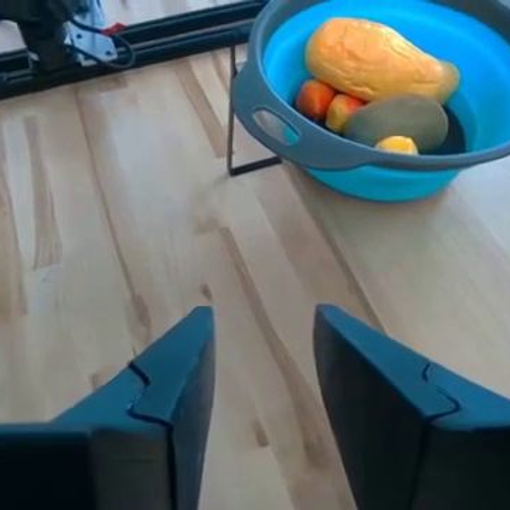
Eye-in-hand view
> does the gripper need to shift right to line up with the orange-yellow fruit at (363, 58)
Yes or no?
Yes
> what depth is the orange-yellow fruit at (363, 58) at
[centimeters]
33.3 cm
> How far is the round blue bowl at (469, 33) from where the fingertips are? [centimeters]
34.5 cm
> Looking through the gripper camera, what's the vertical distance between the gripper's aim line and the orange-yellow fruit at (363, 58)? [centimeters]
7.1 cm up
